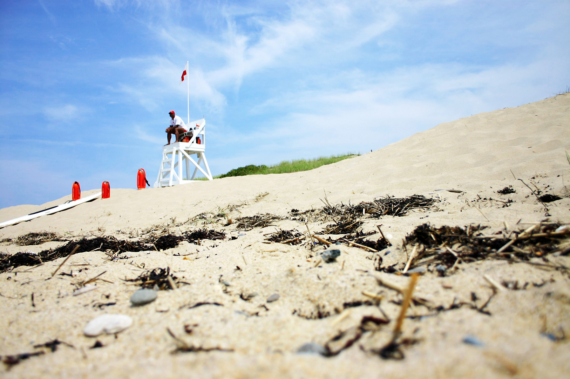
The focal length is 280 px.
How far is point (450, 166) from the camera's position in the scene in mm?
4508

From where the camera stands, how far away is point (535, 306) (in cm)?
113

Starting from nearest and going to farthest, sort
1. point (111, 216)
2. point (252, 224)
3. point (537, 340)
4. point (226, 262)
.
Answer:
point (537, 340) → point (226, 262) → point (252, 224) → point (111, 216)

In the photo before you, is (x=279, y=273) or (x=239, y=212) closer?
(x=279, y=273)

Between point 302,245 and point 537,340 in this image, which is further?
point 302,245

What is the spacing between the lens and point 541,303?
1136 mm

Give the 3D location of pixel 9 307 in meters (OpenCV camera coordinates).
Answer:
(-1.65, 0.71, 1.67)

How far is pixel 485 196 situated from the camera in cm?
310

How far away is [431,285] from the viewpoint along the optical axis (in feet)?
4.72

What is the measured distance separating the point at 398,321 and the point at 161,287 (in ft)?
4.66

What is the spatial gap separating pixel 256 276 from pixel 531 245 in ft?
5.55

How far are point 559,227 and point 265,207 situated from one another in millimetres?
3620

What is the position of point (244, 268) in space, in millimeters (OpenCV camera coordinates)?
(-297, 584, 2055)

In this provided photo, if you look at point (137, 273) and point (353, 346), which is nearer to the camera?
point (353, 346)

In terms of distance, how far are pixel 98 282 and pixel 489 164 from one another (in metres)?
4.92

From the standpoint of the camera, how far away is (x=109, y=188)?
30.4 feet

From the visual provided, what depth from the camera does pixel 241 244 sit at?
9.11 feet

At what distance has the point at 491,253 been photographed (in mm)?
1658

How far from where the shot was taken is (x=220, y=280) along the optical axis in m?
1.88

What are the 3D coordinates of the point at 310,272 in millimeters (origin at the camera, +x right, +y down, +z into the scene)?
(163, 535, 1787)

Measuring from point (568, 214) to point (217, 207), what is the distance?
453cm

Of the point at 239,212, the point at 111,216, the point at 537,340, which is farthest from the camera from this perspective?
the point at 111,216

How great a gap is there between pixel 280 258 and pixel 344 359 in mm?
1250
